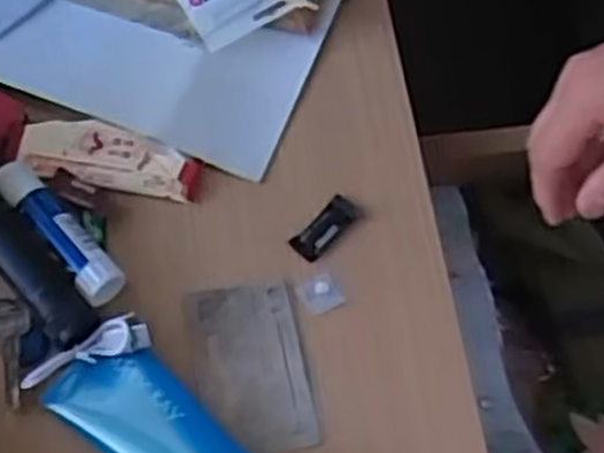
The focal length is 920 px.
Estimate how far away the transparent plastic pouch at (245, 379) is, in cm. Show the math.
Opposite edges: (237, 286), (271, 452)
Physical span: about 9.2 cm
Apparent span = sqrt((271 - 237)^2 + (452 - 286)^2) = 169 px
Depth = focal length * physical span / apparent span = 920 * 9.2 / 169 = 50.1 cm
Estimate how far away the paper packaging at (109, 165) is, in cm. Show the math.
Opposite edges: (20, 140), (201, 173)
Physical span: about 11.2 cm
Apparent span = sqrt((201 - 20)^2 + (173 - 140)^2) = 184 px
Depth = focal length * physical span / apparent span = 920 * 11.2 / 184 = 56.0 cm
